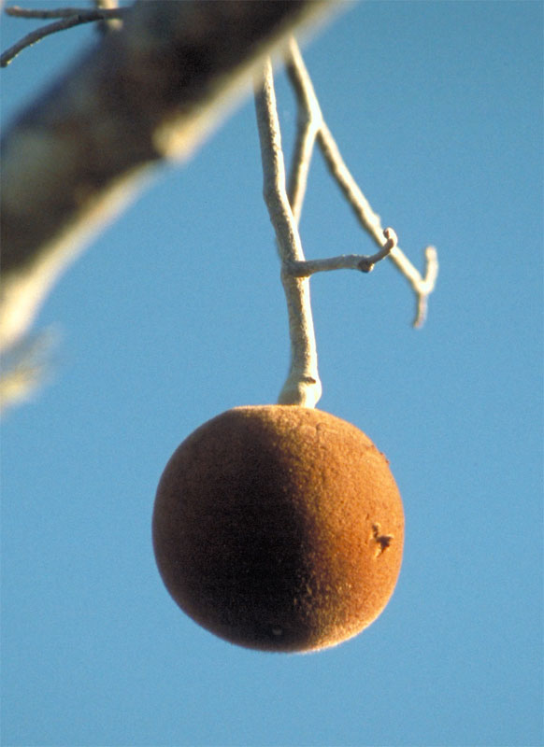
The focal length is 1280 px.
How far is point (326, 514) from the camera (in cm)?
46.9
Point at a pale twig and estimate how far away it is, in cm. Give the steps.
Location: (289, 253)
Opposite edges: (266, 63), (308, 404)
Span in pixels = √((308 − 266)² + (404 − 63)²) = 344 px
Real span ≈ 14.0 cm
Distance = focal length × real span ÷ span in pixels = 1280 × 14.0 ÷ 344 = 52.1 cm
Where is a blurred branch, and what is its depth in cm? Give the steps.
Location: (346, 184)
Opposite edges: (290, 41), (422, 324)
Span in pixels = √((422 − 290)² + (324 − 41)²) = 312 px
Real span ≈ 15.8 cm
Distance = focal length × real span ÷ span in pixels = 1280 × 15.8 ÷ 312 = 64.8 cm
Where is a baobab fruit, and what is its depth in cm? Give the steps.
Location: (279, 528)
Opposite edges: (172, 456), (387, 601)
Span in pixels = √((387 − 172)² + (601 − 456)²) = 259 px
Real span ≈ 9.6 cm
Distance = focal length × real span ÷ span in pixels = 1280 × 9.6 ÷ 259 = 47.4 cm
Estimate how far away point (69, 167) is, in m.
0.266
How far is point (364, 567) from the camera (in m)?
0.478
